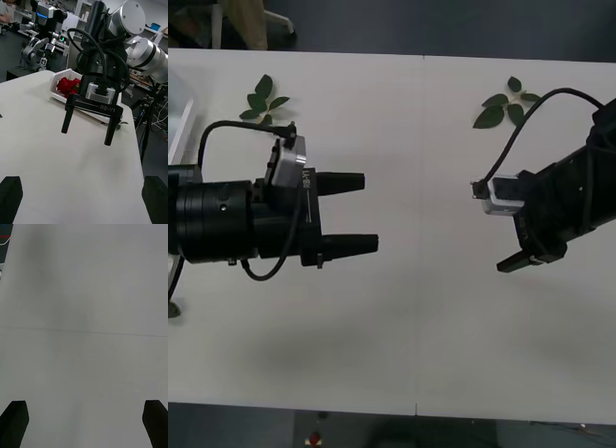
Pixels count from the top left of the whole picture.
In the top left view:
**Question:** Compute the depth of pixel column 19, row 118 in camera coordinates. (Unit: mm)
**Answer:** 507 millimetres

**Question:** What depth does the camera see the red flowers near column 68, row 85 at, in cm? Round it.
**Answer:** 72 centimetres

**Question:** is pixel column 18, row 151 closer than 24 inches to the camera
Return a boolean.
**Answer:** True

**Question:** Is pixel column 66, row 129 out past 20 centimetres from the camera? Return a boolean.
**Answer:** True

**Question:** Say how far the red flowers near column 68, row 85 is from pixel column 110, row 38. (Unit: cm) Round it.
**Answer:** 45 centimetres

